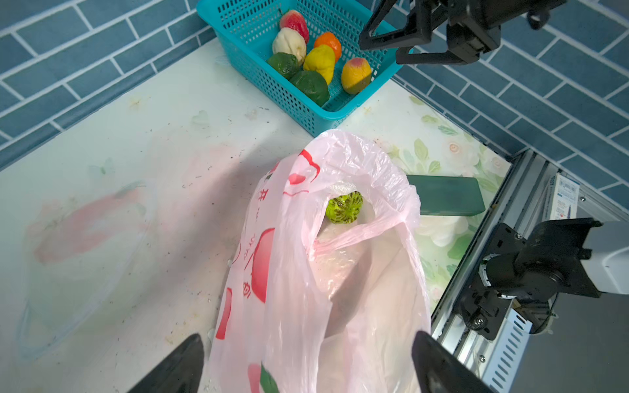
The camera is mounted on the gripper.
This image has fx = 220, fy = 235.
The camera is separated from the spot at (x=294, y=217) by 184 mm.
The segment joining the spot at (x=537, y=376) and the spot at (x=294, y=217) has a length of 484 mm.
Relative to the camera, the spot at (x=537, y=376) sits at a depth of 354 mm.
Between the spot at (x=450, y=360) and the spot at (x=195, y=236), the one closer to the camera is the spot at (x=450, y=360).
When the spot at (x=417, y=369) and the spot at (x=465, y=314) are compared by distance to the camera, the closer is the spot at (x=417, y=369).
The distance from the camera to the spot at (x=141, y=225) is 369 mm.
